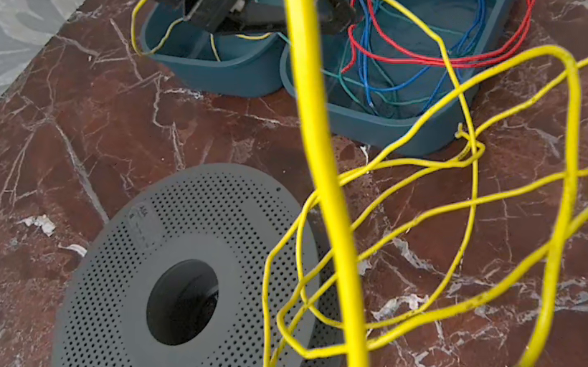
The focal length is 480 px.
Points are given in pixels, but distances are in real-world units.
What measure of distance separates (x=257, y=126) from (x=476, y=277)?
25.1 cm

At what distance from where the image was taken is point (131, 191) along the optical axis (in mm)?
508

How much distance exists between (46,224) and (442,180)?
0.40m

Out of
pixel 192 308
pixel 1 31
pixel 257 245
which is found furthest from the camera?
pixel 1 31

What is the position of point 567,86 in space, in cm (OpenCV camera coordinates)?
(22.7, -7.5, 37.2)

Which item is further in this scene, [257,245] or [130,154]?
[130,154]

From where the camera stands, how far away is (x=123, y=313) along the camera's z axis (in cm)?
36.1

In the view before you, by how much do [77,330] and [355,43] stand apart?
303 mm

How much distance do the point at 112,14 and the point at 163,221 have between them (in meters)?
0.40

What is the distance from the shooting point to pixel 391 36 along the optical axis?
46.4cm

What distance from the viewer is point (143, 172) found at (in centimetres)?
51.5

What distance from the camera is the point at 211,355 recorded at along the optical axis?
0.32 meters

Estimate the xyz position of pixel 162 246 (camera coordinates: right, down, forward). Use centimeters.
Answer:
(-9.4, 4.3, 37.4)

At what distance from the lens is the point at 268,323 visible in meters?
0.31

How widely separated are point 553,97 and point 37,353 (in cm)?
48.7

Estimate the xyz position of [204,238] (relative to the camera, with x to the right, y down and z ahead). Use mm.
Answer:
(-62, 36, 363)

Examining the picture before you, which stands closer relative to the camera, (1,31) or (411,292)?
(411,292)

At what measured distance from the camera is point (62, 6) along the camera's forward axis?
759 mm

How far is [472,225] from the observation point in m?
0.35

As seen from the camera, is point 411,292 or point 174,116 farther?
point 174,116

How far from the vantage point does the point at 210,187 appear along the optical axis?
0.38 m

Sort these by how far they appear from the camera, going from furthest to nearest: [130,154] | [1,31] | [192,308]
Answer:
[1,31] > [130,154] > [192,308]

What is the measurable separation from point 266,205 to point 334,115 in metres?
0.09
